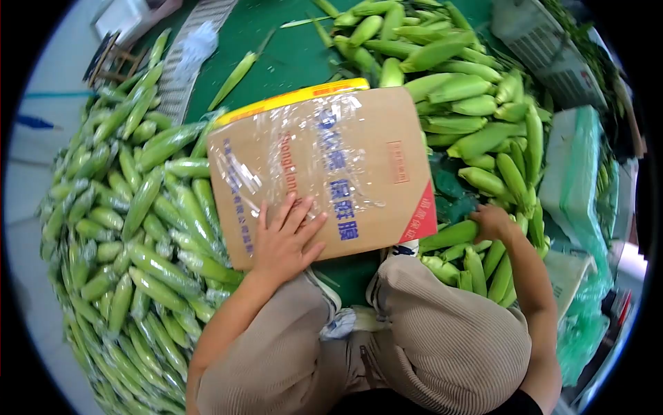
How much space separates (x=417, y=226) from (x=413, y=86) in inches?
13.54

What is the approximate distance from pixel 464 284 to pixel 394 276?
283 mm

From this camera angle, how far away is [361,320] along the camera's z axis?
516 mm

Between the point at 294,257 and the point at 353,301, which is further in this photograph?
the point at 353,301

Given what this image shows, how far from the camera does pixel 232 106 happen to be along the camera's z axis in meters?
0.556

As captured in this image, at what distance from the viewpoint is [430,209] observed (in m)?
0.374

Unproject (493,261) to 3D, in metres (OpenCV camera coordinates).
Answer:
(0.507, 0.165, 0.497)

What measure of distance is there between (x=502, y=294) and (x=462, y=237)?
0.238 m

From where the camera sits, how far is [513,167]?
40.3 centimetres

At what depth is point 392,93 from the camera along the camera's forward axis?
13.96 inches

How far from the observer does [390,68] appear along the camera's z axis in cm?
44.8

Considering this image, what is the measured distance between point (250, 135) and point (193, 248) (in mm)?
338

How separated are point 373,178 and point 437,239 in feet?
1.123

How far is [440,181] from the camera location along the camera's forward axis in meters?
0.555

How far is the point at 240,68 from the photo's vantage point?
519mm

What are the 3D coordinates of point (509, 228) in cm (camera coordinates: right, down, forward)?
(42.8, 5.0, 36.6)

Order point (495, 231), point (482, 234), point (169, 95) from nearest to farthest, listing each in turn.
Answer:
point (495, 231), point (482, 234), point (169, 95)

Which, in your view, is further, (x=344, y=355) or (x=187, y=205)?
(x=187, y=205)

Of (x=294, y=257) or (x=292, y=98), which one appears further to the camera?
(x=292, y=98)

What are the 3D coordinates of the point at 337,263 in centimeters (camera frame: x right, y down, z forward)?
(2.6, 16.4, 61.7)

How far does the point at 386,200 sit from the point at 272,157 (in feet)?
0.729

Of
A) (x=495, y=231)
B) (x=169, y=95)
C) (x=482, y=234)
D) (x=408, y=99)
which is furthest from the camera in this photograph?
(x=169, y=95)

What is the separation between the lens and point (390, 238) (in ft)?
1.261
